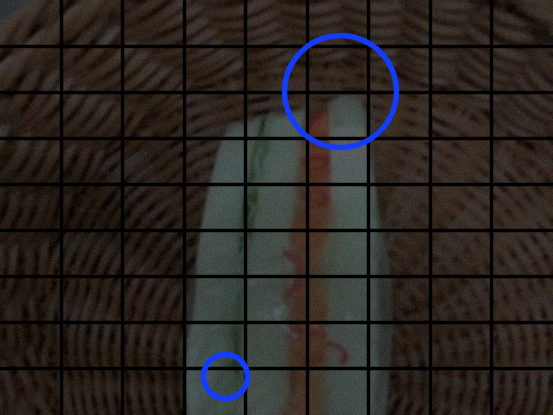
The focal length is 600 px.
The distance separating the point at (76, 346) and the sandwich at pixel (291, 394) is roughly 126 mm.
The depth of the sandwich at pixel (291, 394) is 141 mm.
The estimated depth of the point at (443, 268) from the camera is 216 mm.
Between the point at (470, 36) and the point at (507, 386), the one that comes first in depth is the point at (470, 36).
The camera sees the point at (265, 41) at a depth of 206 mm.
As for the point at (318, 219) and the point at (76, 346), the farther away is the point at (76, 346).
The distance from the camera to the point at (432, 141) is 212 mm.
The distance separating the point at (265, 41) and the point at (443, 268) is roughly 101 mm.
